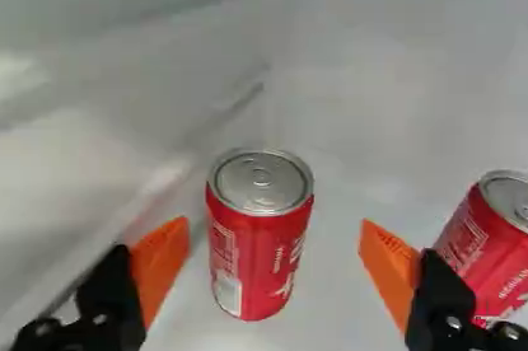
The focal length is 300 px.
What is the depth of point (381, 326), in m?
0.235
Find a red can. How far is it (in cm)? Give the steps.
Pixel: (257, 188)
Endpoints: (209, 234), (304, 234)
Apparent size = 304 - 209 = 95 px
Actual size ~ 5.0 cm
Distance = focal length * actual size / apparent size = 300 * 5.0 / 95 = 15.8 cm
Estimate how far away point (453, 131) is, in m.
0.284
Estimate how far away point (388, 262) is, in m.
0.149
